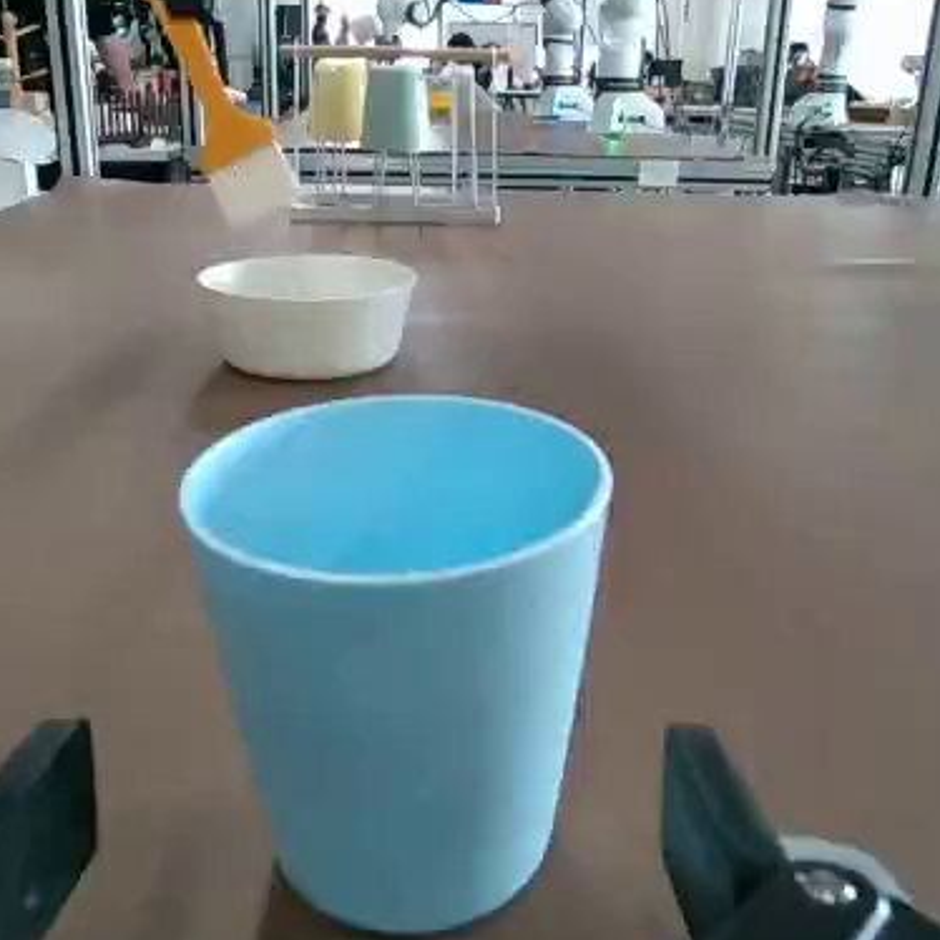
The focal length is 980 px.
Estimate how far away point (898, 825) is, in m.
0.212
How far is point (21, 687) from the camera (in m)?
0.254
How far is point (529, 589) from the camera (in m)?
0.157
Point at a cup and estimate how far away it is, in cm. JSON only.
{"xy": [395, 647], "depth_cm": 15.5}
